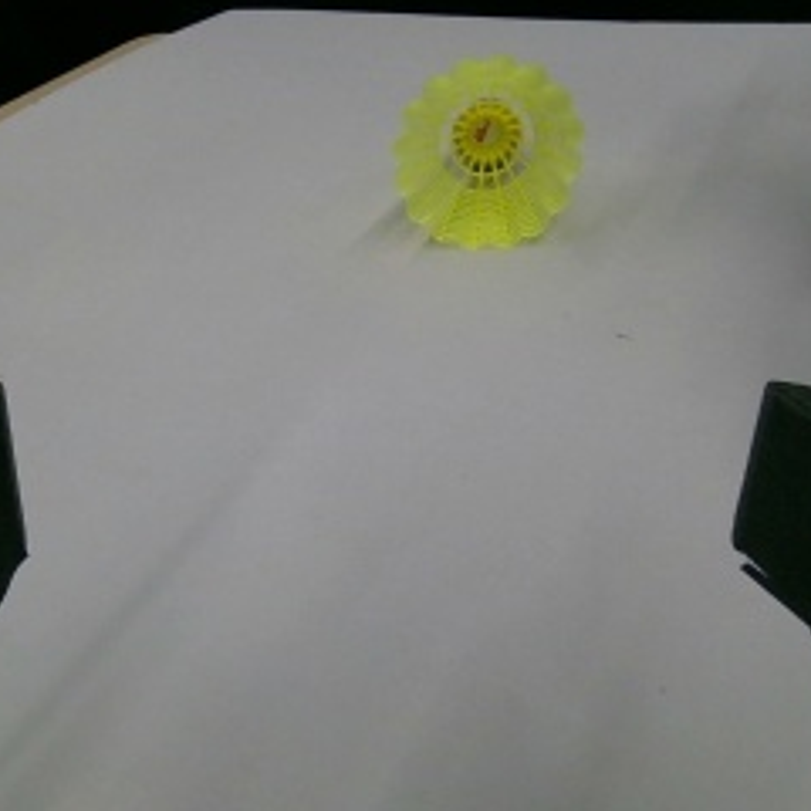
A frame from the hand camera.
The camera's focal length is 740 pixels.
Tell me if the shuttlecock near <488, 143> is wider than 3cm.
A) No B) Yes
B

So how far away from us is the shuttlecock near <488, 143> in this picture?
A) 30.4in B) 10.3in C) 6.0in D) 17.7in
B

